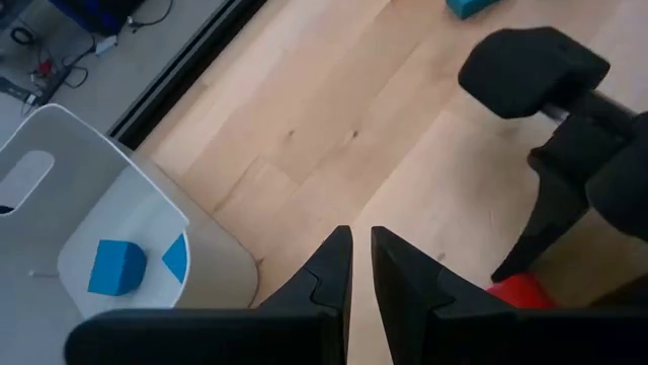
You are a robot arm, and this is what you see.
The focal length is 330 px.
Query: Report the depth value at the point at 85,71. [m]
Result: 1.912 m
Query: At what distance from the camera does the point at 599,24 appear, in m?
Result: 0.209 m
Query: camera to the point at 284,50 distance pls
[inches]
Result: 11.3 in
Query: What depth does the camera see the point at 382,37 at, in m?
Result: 0.260 m
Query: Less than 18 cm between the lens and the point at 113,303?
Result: No
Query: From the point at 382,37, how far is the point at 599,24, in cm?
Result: 14.2 cm
